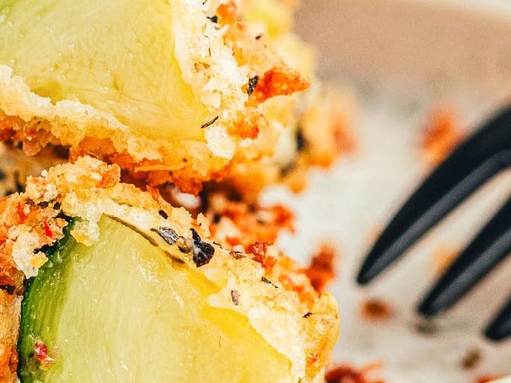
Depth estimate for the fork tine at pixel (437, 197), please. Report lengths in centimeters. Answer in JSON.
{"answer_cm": 20.9}
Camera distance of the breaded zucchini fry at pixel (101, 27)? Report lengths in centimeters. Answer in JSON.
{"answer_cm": 14.9}
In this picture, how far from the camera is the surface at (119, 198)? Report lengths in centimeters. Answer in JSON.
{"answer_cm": 14.9}
